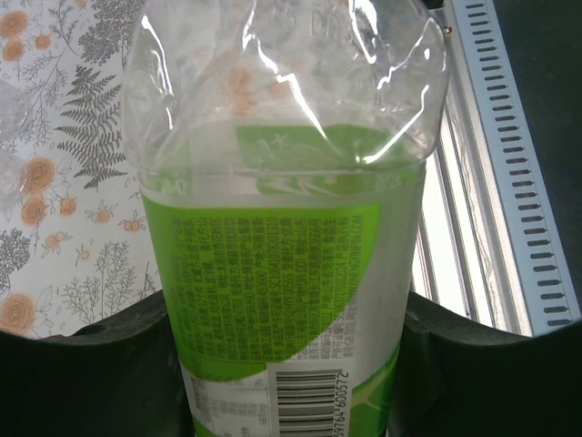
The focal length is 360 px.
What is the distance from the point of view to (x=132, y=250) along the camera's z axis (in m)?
0.350

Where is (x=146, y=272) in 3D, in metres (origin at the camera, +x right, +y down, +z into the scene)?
(-0.136, 0.051, 0.343)

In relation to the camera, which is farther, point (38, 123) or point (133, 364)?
point (38, 123)

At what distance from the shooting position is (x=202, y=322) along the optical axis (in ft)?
0.210

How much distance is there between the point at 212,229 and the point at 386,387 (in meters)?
0.053

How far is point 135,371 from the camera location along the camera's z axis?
0.209ft

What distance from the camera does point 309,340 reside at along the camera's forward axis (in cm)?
6.2

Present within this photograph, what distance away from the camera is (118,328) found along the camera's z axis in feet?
0.246

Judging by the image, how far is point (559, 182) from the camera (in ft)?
1.040

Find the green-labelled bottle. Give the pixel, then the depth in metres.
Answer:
(282, 255), 0.055 metres

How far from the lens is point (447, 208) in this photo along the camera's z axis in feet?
1.062

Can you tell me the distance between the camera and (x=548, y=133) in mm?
329

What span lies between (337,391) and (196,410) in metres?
0.035

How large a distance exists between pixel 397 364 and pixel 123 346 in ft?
0.204

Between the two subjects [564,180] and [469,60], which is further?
[469,60]

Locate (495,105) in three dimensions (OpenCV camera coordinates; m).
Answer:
(0.201, -0.110, 0.341)

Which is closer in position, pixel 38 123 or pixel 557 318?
pixel 557 318

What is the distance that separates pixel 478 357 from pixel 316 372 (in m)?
0.028
